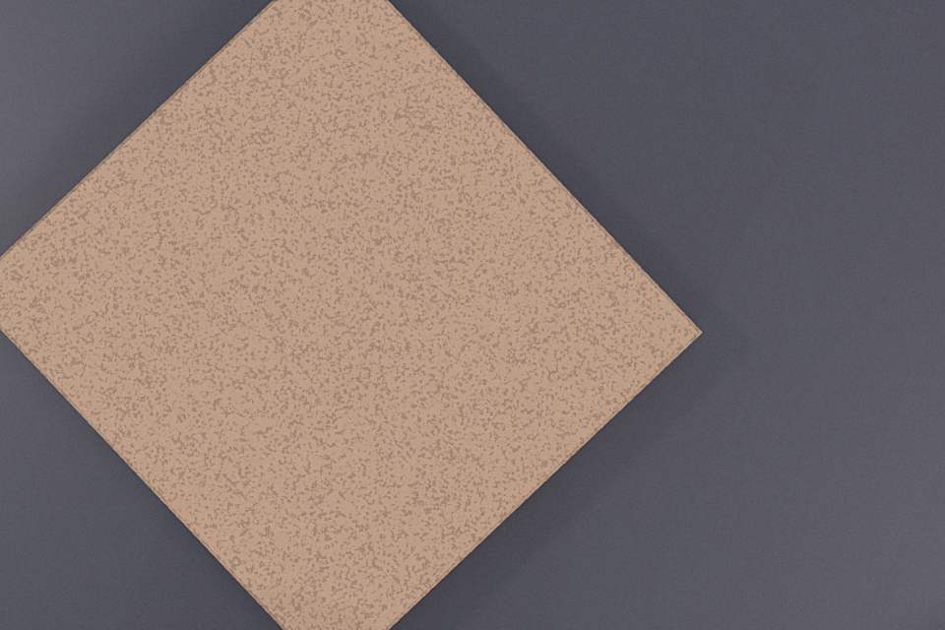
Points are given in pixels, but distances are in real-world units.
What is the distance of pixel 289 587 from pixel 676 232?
0.381 feet

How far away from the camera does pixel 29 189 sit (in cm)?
46.2

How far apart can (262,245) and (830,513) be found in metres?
0.140

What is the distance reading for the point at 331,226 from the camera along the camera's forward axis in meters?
0.439

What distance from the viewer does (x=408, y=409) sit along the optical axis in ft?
1.440

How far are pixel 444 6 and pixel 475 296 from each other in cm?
7.0

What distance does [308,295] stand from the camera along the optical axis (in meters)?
0.439

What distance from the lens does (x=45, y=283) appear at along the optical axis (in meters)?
0.439

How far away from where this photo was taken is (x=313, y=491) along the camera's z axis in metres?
0.439

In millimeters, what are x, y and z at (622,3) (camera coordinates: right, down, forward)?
(34, -70, 463)

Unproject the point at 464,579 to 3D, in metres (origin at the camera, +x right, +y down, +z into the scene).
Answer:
(-0.002, 0.059, 0.461)

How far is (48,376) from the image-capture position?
439mm

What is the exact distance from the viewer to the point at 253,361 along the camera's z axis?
43.9 cm

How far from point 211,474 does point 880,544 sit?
0.490 feet

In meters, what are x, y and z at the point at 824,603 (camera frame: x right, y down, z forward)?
(0.079, 0.064, 0.461)

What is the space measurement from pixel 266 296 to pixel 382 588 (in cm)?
6.7

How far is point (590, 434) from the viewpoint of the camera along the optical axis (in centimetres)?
43.9

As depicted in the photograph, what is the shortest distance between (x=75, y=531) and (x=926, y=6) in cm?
22.4
